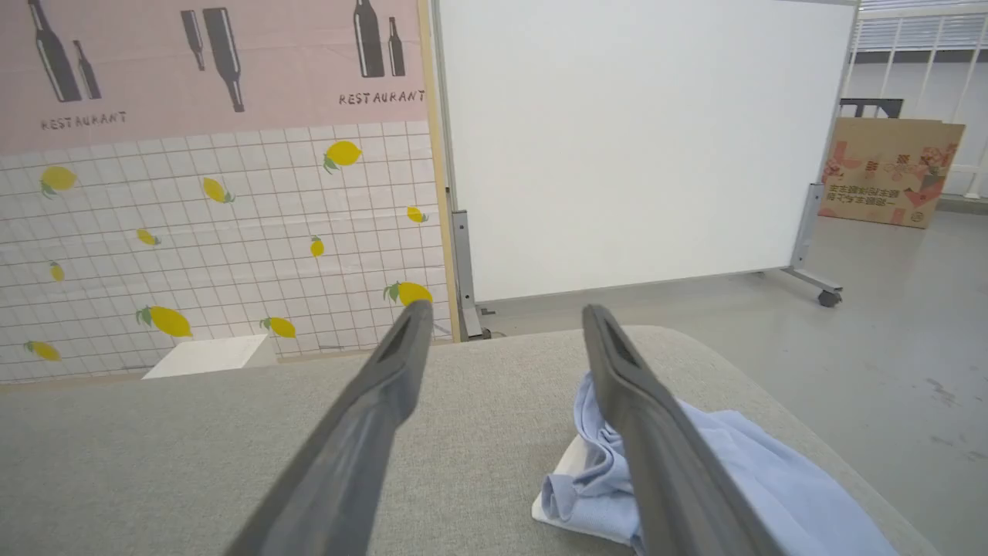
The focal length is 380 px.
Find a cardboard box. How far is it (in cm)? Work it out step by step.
Location: (887, 169)
Endpoints: (884, 223), (898, 119)
Size in the image = √((898 − 884)² + (223 − 119)²) = 105 px
True size ≈ 48.7 cm
Depth = focal length × true size / size in the image = 380 × 48.7 / 105 = 176.2 cm
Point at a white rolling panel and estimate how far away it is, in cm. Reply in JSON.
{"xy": [640, 146], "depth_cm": 100.4}
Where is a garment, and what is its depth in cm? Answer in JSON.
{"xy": [742, 462], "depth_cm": 24.4}
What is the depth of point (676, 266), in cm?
116.4
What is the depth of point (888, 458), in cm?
73.1
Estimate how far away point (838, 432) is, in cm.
80.5
